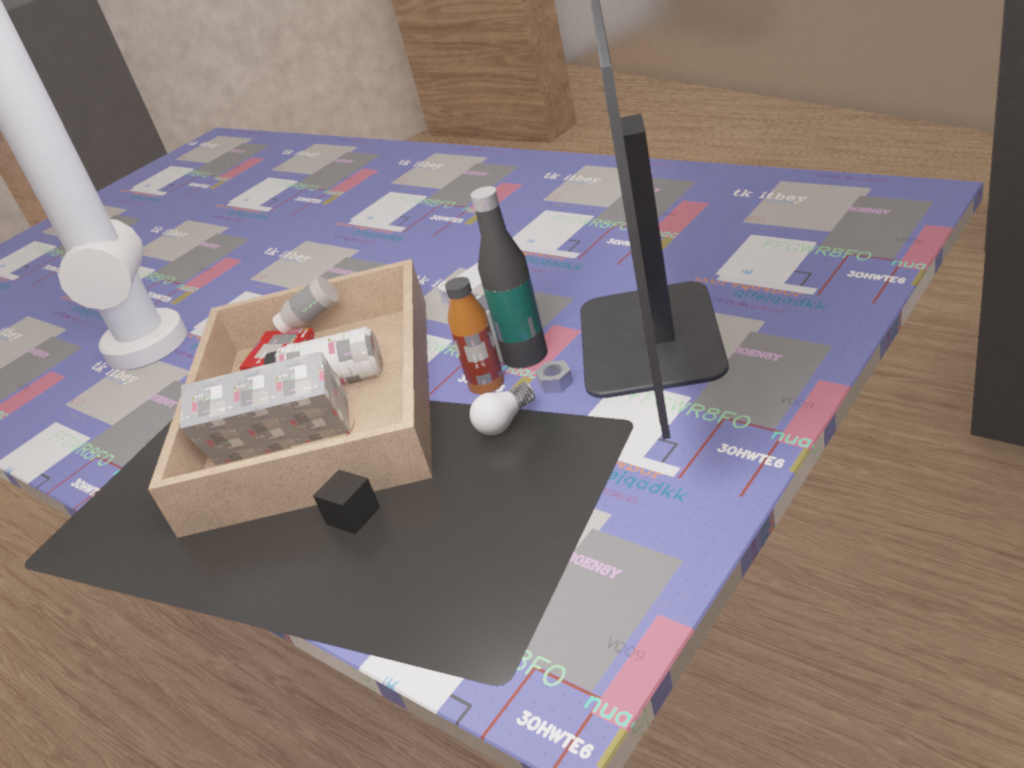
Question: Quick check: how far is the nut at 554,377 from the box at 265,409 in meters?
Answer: 0.34 m.

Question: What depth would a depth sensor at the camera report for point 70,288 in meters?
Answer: 1.33 m.

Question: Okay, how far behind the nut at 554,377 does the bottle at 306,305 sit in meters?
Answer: 0.17 m.

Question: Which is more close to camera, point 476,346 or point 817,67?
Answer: Point 476,346.

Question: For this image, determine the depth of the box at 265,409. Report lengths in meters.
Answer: 1.06 m.

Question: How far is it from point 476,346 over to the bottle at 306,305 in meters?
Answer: 0.30 m.

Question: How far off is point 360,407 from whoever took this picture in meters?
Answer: 1.18 m.

